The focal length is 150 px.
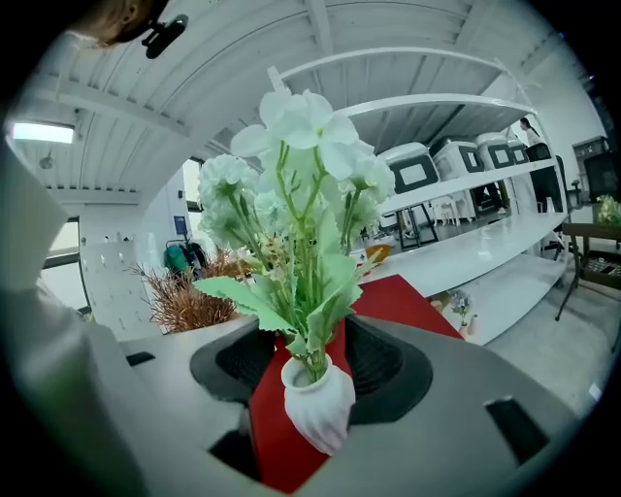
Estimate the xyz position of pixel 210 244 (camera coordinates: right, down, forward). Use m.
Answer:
(-2.910, -0.020, 3.753)

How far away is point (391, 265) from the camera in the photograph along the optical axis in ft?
2.820

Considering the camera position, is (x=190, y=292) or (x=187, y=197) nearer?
(x=190, y=292)

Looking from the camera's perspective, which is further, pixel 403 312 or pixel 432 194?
pixel 432 194

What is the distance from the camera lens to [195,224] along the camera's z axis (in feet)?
10.871

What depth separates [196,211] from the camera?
3450mm

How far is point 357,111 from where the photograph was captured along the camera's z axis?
1.539ft

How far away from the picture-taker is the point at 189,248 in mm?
2572

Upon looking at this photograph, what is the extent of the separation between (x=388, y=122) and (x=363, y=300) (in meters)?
0.855

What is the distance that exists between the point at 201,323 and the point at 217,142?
5.404m

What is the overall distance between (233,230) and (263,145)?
57 mm

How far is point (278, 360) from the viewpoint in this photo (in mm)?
244

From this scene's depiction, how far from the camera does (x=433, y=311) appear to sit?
0.233m

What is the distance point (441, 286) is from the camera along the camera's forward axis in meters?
0.484

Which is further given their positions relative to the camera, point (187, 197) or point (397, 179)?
point (187, 197)

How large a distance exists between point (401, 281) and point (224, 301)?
48.7cm

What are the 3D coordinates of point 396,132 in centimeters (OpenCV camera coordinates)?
(51.4, -67.7, 68.2)
